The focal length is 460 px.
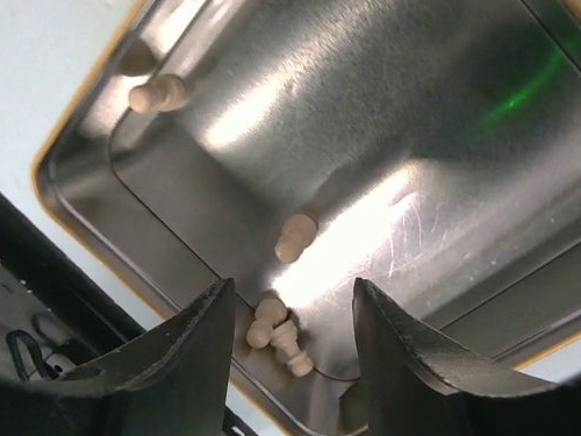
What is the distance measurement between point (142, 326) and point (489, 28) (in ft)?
0.795

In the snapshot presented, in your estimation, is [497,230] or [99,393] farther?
[497,230]

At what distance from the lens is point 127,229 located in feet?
0.707

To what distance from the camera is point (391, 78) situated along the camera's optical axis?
0.184m

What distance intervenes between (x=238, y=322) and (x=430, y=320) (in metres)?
0.095

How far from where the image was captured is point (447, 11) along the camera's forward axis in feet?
0.559

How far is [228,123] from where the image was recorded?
20.9cm

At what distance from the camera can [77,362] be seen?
0.974 feet

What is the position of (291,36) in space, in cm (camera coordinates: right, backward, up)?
(0.0, -18.9, 7.4)

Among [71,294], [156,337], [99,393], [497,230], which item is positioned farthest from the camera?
[71,294]

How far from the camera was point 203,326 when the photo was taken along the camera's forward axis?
10.0 cm

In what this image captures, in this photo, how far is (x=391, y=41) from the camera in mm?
179

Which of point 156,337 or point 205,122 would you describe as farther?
point 205,122

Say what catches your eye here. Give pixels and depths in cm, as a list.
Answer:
- gold tin (408,106): 18.7 cm

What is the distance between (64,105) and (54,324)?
14.4 centimetres

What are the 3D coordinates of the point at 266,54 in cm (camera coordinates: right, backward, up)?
(-1.0, -19.4, 6.9)

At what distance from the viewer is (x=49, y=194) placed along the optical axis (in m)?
0.189

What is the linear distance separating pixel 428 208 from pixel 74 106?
0.482 feet
